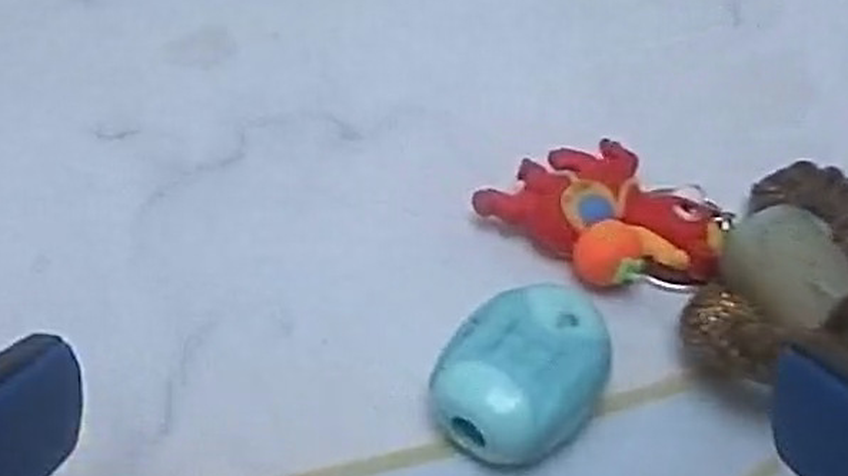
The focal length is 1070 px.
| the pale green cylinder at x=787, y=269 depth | 21.2 centimetres |
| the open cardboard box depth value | not in the image |
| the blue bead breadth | 3.9 centimetres |
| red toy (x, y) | x=592, y=219 |
